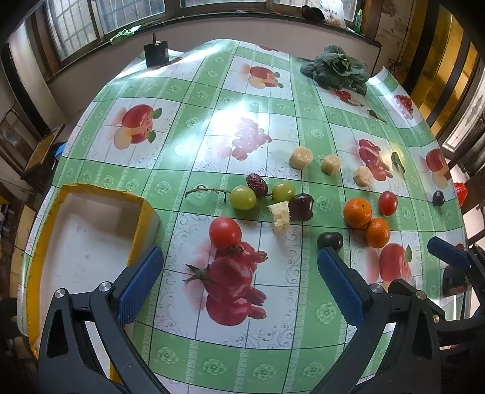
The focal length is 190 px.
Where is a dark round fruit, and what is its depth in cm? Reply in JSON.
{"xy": [255, 181], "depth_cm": 20.6}
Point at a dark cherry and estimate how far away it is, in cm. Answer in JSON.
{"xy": [300, 205], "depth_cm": 18.7}
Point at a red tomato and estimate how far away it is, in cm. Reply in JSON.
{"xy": [224, 232], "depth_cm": 17.3}
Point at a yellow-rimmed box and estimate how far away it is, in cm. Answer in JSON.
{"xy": [96, 230], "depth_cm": 19.2}
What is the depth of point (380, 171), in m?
0.239
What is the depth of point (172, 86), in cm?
29.0
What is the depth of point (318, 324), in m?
0.146
